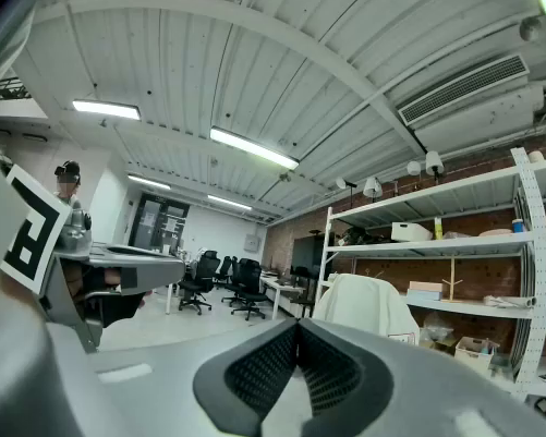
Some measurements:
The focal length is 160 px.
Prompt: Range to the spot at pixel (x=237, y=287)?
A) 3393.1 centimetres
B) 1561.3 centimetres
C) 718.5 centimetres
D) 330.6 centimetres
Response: D

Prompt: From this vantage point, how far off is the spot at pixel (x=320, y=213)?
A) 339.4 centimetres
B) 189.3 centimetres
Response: A

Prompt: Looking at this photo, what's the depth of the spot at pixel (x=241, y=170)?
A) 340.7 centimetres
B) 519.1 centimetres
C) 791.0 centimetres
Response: A

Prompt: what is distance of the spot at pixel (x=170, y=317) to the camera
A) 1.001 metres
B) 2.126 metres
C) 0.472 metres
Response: B

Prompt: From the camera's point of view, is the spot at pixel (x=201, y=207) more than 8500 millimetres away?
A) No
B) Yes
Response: A

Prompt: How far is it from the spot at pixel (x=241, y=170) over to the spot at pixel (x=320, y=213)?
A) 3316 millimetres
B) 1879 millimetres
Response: B

